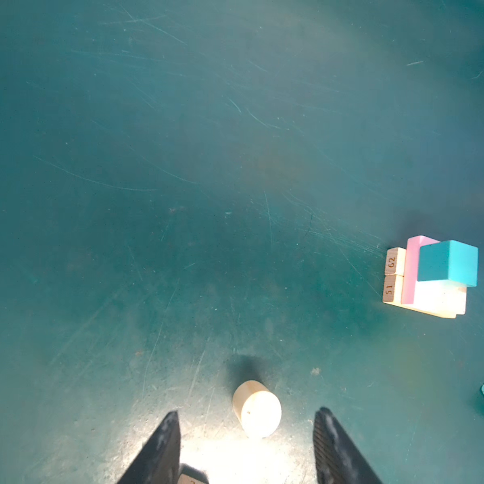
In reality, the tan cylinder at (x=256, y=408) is 31 millimeters wide.
